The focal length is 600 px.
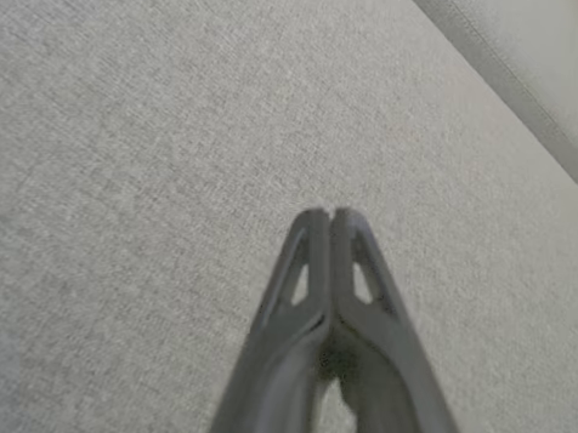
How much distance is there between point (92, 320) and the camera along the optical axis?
0.150 meters

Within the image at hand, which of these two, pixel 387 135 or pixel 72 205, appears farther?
pixel 387 135

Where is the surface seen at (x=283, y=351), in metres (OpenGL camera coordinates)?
(-0.001, -0.016, -0.073)

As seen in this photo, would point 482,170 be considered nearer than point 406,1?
Yes

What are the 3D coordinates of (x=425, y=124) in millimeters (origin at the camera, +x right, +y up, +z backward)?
(72, 49, -305)

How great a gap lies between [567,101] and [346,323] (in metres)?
0.736

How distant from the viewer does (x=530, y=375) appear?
0.271 meters

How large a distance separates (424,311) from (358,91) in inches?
4.13

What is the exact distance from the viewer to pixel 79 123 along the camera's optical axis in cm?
16.6

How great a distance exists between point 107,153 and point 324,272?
4.03 inches

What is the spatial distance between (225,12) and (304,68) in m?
0.041

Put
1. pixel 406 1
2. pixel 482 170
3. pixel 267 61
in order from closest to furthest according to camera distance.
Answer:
pixel 267 61, pixel 482 170, pixel 406 1

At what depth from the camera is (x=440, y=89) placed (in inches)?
13.62

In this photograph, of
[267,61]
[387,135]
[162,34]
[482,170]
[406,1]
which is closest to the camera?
[162,34]

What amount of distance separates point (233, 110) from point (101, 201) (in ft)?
0.214

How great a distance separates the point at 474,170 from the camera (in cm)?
32.2

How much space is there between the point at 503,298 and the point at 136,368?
0.622 ft

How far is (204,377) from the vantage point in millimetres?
165

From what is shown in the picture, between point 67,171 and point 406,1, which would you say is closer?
point 67,171

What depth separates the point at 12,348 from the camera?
0.448ft

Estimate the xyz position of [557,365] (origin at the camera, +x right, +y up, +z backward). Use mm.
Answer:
(134, -74, -291)

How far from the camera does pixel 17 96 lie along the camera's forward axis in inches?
6.19

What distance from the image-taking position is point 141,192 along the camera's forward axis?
0.171m
